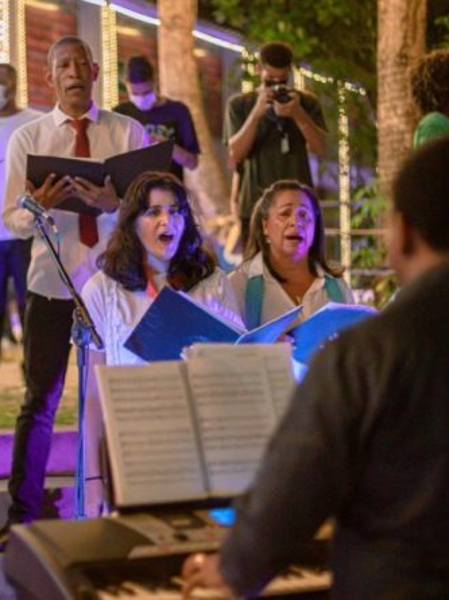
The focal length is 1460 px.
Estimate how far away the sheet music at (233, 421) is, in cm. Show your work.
Opposite edges: (235, 344), (235, 496)
True size across the line of sight ≈ 35.5 cm
Size in pixels = 496 - 344 = 152 px
Distance from the camera = focal length · true size / size in pixels = 1460 · 35.5 / 152 = 341.0 cm
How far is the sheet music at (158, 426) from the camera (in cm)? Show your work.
Opposite edges: (142, 364), (161, 504)
True size across the line of sight ≈ 31.9 cm
Size in pixels = √((161 - 142)² + (504 - 364)²) = 141 px
Distance from the camera = focal length · true size / size in pixels = 1460 · 31.9 / 141 = 330.3 cm
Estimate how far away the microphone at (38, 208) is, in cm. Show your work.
Opposite edges: (24, 194), (53, 226)
True size across the line of sight ≈ 15.8 cm
Size in pixels = √((53 - 24)² + (226 - 194)²) = 43 px
Distance from the camera = focal length · true size / size in pixels = 1460 · 15.8 / 43 = 536.5 cm
